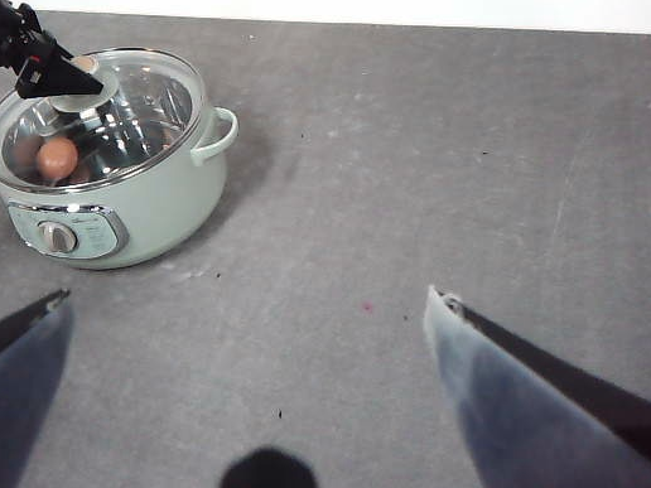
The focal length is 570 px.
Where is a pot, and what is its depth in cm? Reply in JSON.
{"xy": [154, 172], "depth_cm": 53.4}
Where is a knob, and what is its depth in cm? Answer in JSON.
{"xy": [58, 237], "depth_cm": 54.6}
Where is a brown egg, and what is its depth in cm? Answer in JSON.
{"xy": [56, 159], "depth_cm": 63.6}
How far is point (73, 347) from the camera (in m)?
0.560
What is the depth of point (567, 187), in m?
0.614
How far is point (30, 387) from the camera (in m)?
0.107
